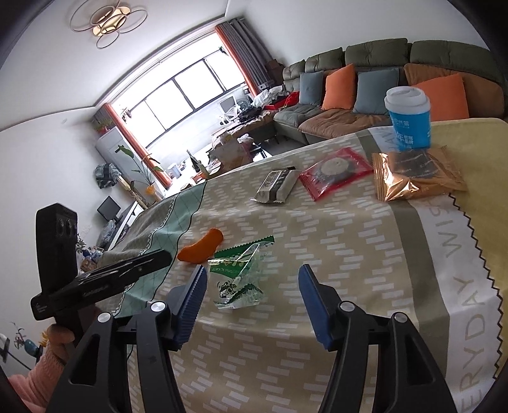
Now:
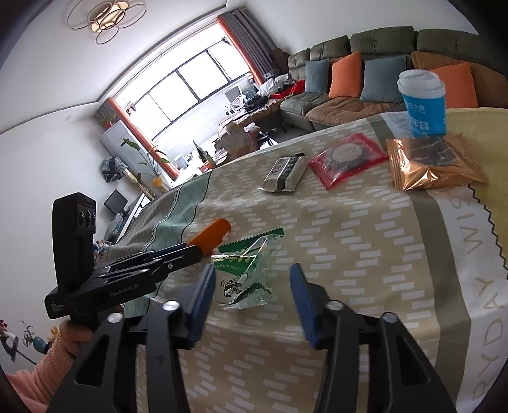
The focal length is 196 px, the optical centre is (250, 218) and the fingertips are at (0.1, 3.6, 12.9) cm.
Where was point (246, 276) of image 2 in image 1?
[239, 278]
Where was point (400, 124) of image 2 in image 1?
[386, 138]
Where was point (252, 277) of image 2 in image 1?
[246, 278]
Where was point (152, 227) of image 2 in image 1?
[148, 234]
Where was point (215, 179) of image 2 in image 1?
[210, 190]
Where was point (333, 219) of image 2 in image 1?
[320, 227]
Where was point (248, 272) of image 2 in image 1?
[242, 274]
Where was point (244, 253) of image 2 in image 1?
[238, 258]
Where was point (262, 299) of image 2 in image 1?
[255, 299]
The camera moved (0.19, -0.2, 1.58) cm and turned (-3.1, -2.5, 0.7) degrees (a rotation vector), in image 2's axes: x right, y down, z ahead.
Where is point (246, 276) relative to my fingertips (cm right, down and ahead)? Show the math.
Match in image 1: (239, 278)
Lens distortion: small
Corrected for the turn = (239, 278) rotated by (3.1, 2.5, -0.7) degrees = (248, 267)
Parallax in y = 267 − 276 = -9 px, too small to triangulate
Depth ≈ 12.5 cm
Right of the camera = (x − centre x) × depth ÷ focal length = (246 − 250) × 12.5 ÷ 196 = -0.3 cm
Down from the camera = (y − centre y) × depth ÷ focal length = (276 − 218) × 12.5 ÷ 196 = 3.7 cm
Offset = (right, down, depth) − fingertips = (-0.3, 3.7, 12.5) − (0.1, 3.6, 12.9) = (-0.4, 0.1, -0.4) cm
Between the fingers? yes
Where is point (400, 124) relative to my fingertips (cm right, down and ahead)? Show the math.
Match in image 1: (386, 138)
Lens distortion: too large to triangulate
Depth ≈ 17.2 cm
Right of the camera ≈ 19.0 cm
Down from the camera ≈ -12.0 cm
Offset = (right, down, depth) − fingertips = (19.0, -12.0, 17.2) − (0.1, 3.6, 12.9) = (18.9, -15.6, 4.3) cm
Between the fingers? no
